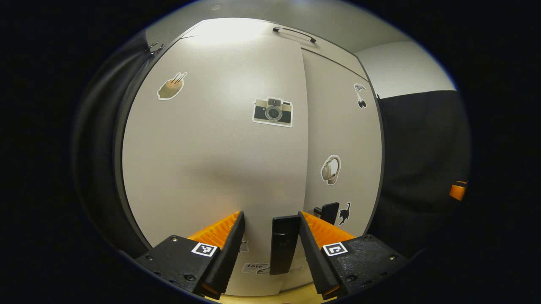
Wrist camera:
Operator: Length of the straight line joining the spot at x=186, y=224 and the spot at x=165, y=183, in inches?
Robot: Somewhere around 2.5 in.
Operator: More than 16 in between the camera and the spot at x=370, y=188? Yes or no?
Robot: no
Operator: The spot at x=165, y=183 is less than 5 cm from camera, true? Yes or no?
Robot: no
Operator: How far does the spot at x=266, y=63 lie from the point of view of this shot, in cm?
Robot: Maybe 15.5 cm.
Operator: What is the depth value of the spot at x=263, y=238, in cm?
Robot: Roughly 14.3 cm from the viewpoint.
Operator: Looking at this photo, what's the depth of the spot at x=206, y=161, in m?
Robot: The camera is 0.132 m from the spot at x=206, y=161.
